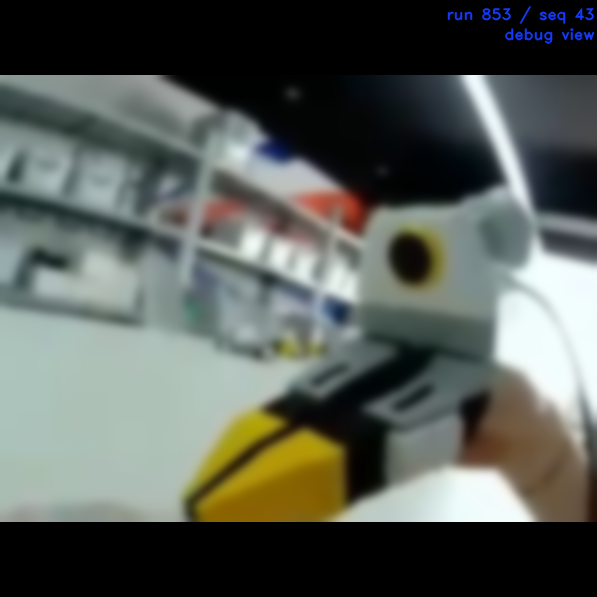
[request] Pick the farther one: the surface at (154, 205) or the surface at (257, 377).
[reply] surface at (154, 205)
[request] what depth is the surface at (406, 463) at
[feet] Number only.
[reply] 0.5
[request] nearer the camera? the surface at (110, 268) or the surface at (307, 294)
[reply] surface at (110, 268)
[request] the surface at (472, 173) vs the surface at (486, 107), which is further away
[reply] surface at (472, 173)
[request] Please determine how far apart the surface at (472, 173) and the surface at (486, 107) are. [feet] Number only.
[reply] 6.1
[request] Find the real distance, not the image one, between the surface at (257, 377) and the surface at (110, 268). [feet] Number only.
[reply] 6.9
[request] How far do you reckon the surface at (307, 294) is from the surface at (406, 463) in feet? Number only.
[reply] 12.8
